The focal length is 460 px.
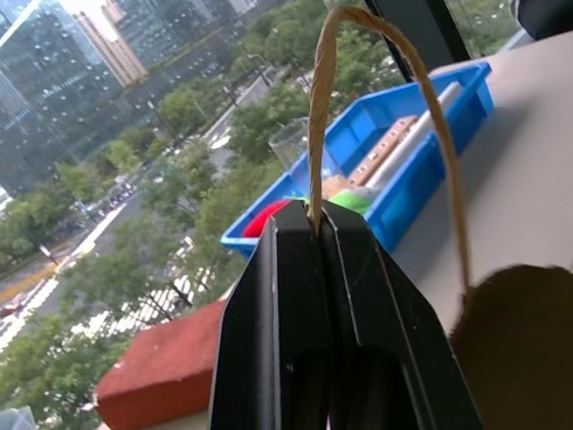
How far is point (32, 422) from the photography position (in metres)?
0.458

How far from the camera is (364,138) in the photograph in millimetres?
717

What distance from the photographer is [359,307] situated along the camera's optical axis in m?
0.065

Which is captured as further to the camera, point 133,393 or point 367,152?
point 367,152

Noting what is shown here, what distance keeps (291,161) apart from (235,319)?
0.531 m

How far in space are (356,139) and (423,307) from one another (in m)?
0.660

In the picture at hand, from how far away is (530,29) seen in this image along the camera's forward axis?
3.319 ft

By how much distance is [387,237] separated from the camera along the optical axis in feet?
1.522

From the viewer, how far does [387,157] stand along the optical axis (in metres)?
0.555

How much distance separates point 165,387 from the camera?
18.85 inches

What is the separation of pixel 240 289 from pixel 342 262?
0.053ft

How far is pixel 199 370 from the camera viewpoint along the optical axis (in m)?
0.456

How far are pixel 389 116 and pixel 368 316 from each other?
67.9 centimetres

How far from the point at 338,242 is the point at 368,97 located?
2.266ft

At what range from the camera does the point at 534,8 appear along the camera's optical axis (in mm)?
993

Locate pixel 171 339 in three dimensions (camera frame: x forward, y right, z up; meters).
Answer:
(0.534, -0.133, -0.144)

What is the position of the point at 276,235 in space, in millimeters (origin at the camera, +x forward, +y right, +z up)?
(78, -2, -3)

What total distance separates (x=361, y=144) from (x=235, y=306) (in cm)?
66.0

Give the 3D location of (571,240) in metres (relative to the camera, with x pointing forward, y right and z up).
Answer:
(0.354, 0.216, -0.019)
